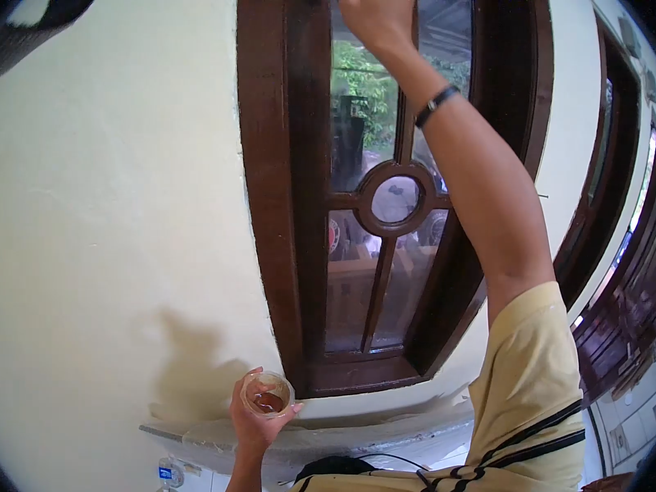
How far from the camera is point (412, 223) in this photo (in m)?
0.49

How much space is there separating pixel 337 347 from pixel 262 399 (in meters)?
1.08

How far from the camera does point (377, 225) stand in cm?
48.5

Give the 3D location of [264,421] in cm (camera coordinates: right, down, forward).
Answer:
(-9.0, 25.7, 29.6)

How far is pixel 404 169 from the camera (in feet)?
1.40

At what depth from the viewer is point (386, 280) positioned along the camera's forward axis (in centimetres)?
58.2

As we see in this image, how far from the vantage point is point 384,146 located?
410 mm

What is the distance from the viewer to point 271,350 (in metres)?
0.52

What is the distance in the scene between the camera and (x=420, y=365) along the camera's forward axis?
70.6 cm

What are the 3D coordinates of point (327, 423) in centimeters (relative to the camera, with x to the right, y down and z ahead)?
(0.6, 70.5, 82.5)

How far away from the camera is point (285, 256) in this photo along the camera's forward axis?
1.248 feet

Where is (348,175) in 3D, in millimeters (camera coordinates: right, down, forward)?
(36, -123, 431)

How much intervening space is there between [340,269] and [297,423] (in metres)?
0.76

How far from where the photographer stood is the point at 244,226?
0.34 m
